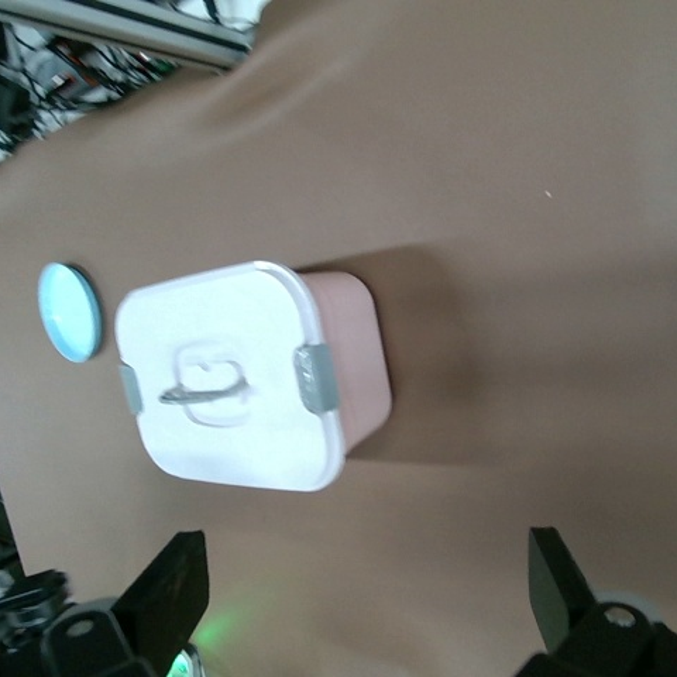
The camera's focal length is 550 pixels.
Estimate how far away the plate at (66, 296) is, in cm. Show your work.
Actual span ≈ 18.3 cm
Edge pixels: (60, 264), (79, 361)
Span in the image = √((79 - 60)² + (361 - 264)²) = 99 px
Depth = focal length · actual span / span in the image = 550 · 18.3 / 99 = 101.7 cm
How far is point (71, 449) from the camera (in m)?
1.153
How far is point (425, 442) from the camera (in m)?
0.651
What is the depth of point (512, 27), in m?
0.500
